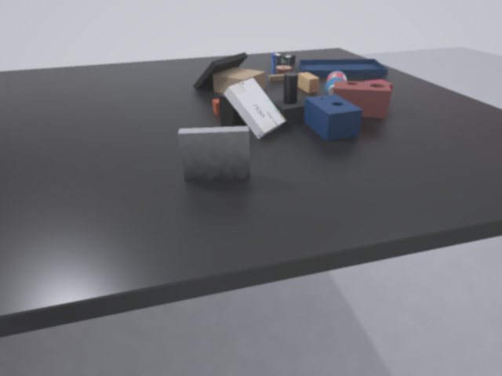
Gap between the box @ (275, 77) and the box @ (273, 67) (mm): 40
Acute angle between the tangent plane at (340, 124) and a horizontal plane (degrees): 90
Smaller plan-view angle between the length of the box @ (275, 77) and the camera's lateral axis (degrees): 14
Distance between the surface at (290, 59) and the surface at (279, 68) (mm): 122
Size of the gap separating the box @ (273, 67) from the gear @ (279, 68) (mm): 16
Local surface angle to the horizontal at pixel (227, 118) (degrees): 90
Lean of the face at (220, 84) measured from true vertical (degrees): 0
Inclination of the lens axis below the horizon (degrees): 32
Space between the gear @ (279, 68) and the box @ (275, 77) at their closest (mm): 68
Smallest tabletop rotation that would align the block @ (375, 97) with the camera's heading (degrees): 76
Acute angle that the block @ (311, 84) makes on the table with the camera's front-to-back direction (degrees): 18
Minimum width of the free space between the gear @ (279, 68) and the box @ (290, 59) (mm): 63
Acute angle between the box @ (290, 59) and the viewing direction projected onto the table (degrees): 41
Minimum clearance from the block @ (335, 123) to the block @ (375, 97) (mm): 17
